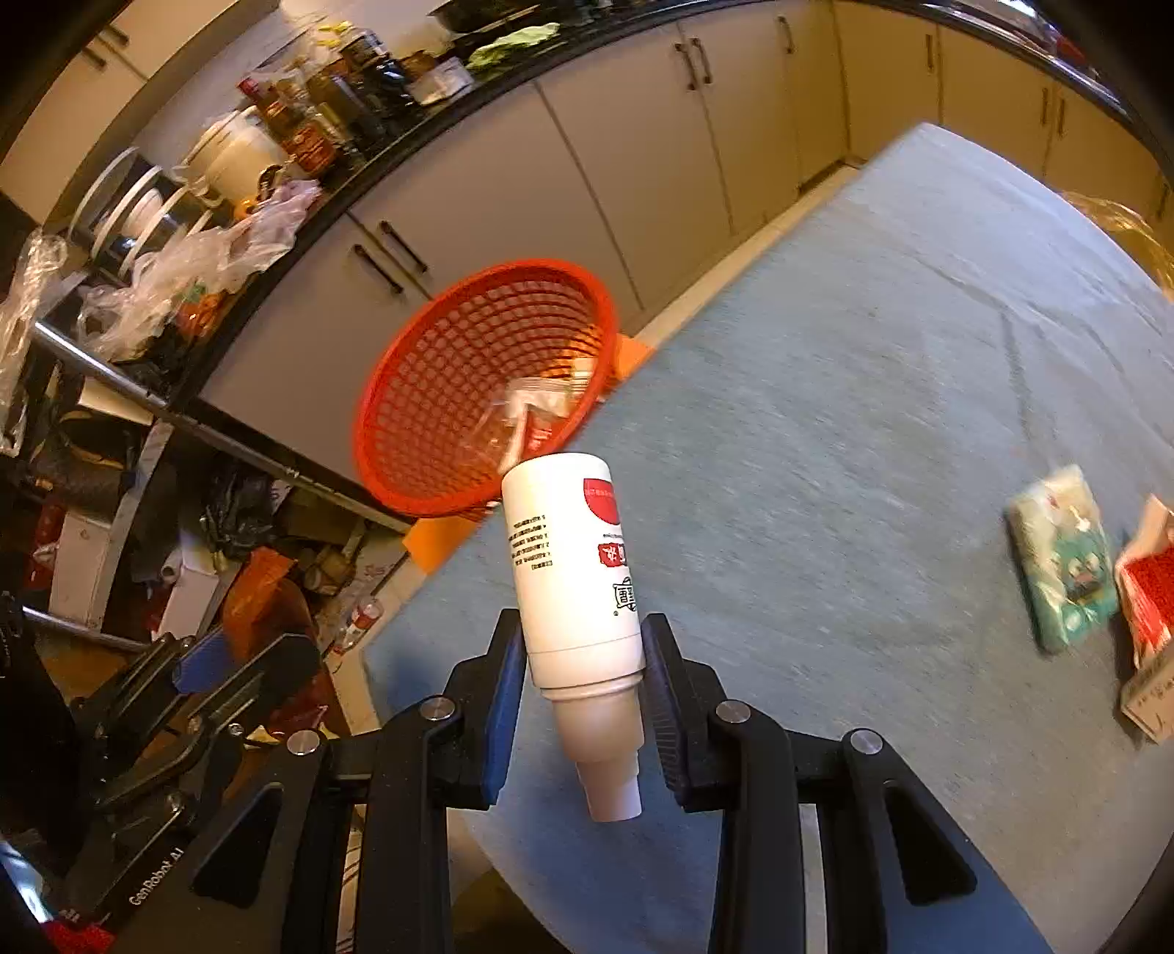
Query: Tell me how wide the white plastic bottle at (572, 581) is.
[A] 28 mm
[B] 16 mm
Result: [A] 28 mm
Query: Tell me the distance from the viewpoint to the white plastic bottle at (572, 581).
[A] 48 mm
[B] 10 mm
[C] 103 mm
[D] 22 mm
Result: [C] 103 mm
